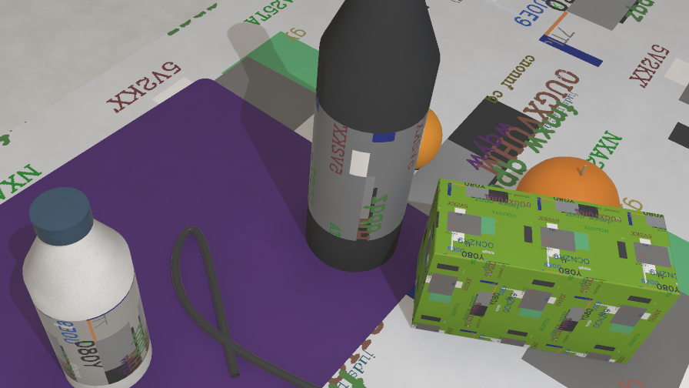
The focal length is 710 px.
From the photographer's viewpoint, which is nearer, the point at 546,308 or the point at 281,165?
the point at 546,308

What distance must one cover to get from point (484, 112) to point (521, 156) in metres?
0.065

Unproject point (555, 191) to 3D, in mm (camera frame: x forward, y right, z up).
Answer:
(538, 160, 2)

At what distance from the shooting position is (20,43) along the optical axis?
5.753 ft

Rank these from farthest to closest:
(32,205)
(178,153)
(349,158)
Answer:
(178,153) > (349,158) > (32,205)

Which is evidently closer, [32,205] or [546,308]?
[32,205]

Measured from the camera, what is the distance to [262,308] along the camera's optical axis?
529mm

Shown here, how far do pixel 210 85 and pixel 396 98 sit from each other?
0.312m

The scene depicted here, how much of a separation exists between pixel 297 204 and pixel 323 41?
0.193 m

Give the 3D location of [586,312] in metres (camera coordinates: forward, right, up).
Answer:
(0.483, 0.164, -0.080)

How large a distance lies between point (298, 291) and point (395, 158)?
0.460 feet

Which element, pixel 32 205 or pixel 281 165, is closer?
pixel 32 205

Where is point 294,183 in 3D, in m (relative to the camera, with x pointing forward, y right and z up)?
(0.614, -0.043, 0.009)

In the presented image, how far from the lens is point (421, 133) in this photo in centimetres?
47.3

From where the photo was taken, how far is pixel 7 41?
175.5cm

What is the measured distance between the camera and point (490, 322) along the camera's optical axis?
50.8 centimetres

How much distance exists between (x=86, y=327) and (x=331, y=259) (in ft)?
0.657

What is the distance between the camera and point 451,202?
0.489 meters

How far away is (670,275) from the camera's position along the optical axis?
1.520ft

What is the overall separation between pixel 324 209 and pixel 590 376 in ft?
0.746

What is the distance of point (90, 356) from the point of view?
0.434 m

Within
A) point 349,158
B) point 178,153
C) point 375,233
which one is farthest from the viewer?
point 178,153

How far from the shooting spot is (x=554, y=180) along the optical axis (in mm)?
543
